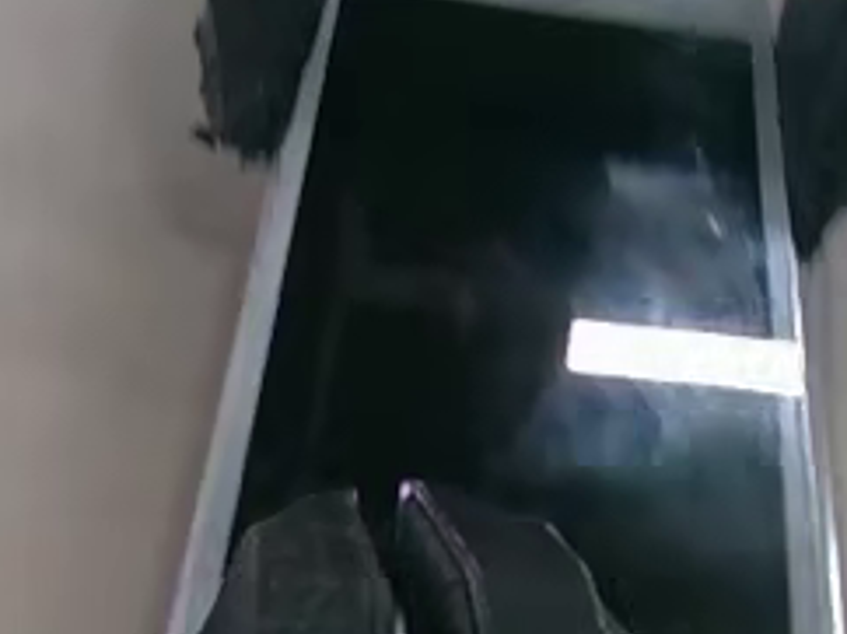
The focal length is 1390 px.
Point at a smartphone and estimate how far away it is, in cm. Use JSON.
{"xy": [526, 292], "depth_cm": 13.9}
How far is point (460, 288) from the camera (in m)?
0.139
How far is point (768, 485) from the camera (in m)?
0.126
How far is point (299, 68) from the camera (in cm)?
15.4
